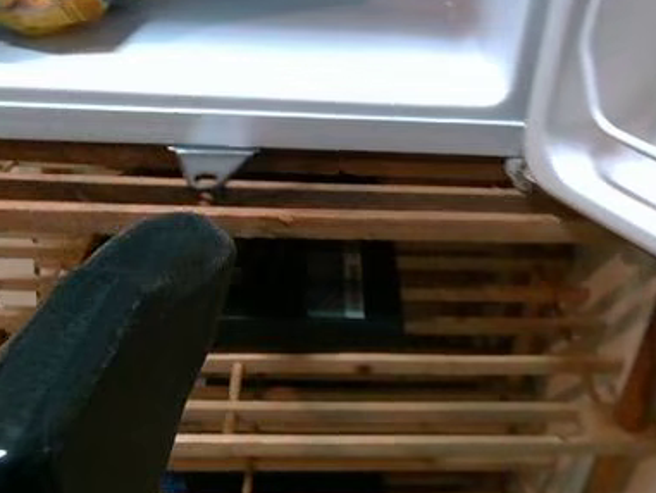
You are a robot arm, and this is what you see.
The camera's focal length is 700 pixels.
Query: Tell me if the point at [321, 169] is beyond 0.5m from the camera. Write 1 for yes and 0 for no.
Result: 0
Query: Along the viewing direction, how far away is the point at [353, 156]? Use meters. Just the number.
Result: 0.408
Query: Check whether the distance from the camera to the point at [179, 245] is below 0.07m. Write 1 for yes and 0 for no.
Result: 0
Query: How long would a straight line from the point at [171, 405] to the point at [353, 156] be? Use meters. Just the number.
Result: 0.332
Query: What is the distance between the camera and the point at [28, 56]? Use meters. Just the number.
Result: 0.415
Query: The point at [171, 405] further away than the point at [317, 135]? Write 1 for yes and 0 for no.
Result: 0
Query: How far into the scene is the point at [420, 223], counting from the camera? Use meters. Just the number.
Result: 0.379
